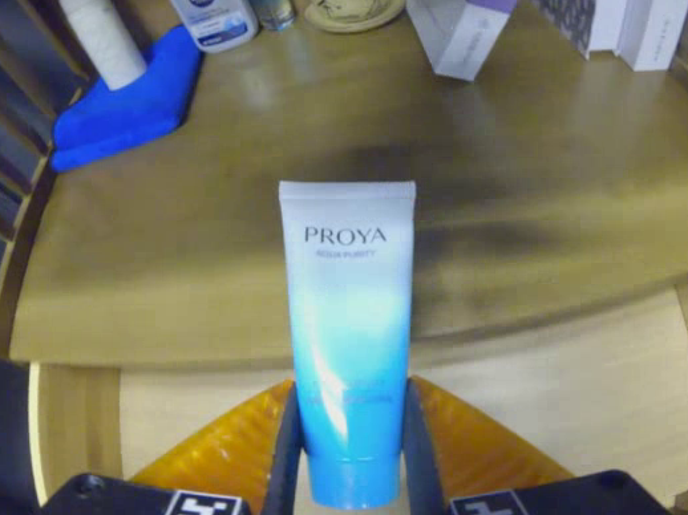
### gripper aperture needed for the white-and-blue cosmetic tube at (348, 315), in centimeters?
4

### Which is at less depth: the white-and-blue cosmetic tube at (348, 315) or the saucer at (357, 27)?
white-and-blue cosmetic tube

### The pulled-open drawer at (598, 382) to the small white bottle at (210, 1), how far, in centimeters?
47

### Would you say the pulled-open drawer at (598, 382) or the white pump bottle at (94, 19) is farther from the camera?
white pump bottle

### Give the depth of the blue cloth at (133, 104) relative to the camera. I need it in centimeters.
31

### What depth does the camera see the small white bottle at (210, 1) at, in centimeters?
31

